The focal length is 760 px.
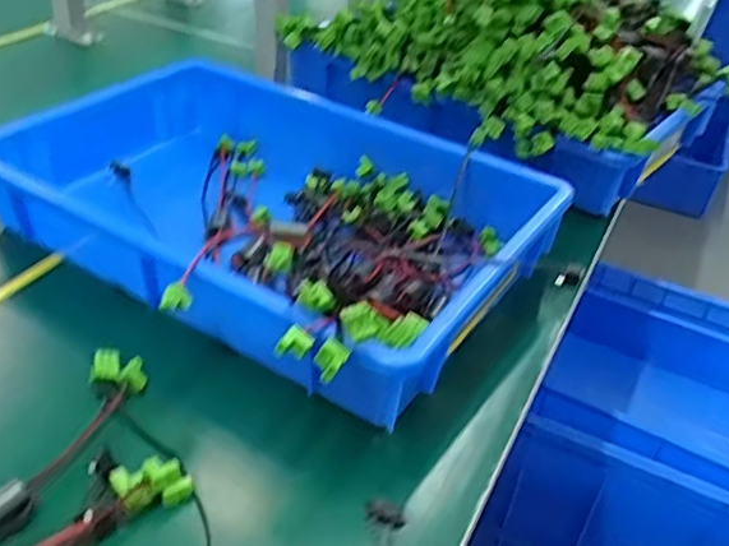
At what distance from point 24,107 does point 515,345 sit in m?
0.82

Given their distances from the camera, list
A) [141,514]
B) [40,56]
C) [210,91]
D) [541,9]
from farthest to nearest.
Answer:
[40,56] → [210,91] → [541,9] → [141,514]

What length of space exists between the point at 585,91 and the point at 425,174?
16.1cm

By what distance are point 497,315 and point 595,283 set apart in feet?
1.99

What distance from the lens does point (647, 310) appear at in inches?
45.58

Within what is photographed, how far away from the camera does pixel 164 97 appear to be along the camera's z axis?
0.77 meters

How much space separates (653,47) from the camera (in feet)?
2.50

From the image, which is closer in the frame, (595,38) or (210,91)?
(595,38)

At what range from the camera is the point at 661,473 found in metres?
0.88

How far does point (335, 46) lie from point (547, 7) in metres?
0.23

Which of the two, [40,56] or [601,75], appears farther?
[40,56]

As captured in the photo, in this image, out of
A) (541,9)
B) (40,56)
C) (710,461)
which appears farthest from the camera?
(40,56)

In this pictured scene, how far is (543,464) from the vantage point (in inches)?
37.19

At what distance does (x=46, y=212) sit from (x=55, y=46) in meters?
0.57

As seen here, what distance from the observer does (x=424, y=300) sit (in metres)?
0.56

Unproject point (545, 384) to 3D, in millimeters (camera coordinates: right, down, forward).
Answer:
(233, 144, 985)

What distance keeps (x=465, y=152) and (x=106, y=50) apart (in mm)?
663

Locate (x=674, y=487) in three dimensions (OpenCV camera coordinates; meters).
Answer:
(0.353, 0.245, 0.877)

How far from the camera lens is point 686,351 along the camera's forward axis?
1.13 m

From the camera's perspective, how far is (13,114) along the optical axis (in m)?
1.07

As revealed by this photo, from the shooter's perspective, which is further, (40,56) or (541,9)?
(40,56)

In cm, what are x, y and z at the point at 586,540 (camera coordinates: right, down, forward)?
(28.4, 34.3, 98.4)

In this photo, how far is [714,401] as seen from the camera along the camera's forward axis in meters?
1.10
